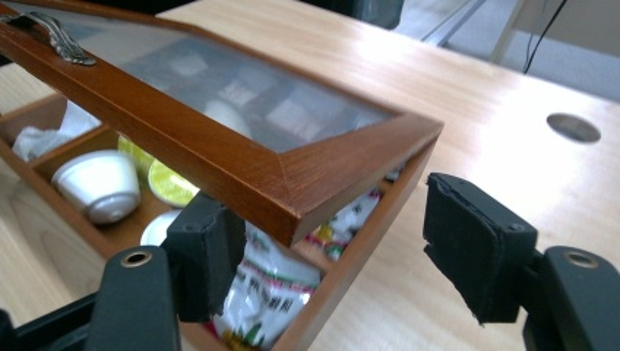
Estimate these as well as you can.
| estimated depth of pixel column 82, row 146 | 21.3 centimetres |
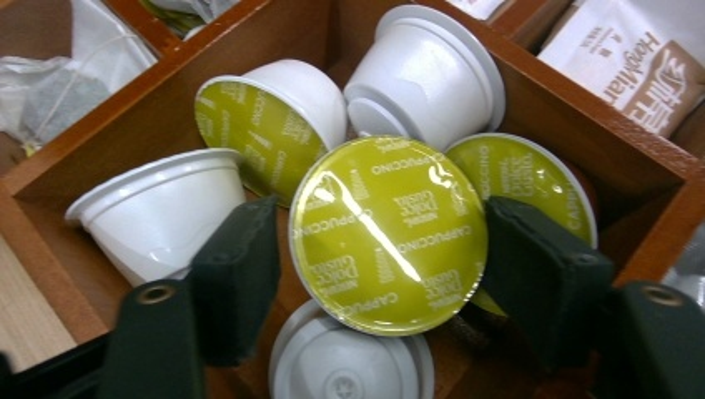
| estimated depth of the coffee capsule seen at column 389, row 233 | 8.8 centimetres |
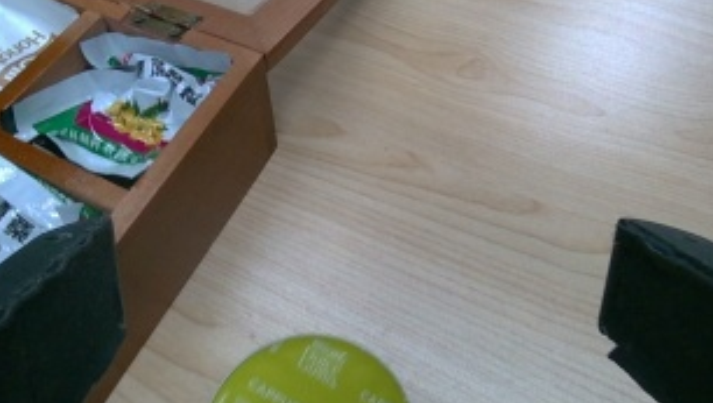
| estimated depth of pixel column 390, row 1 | 25.9 centimetres |
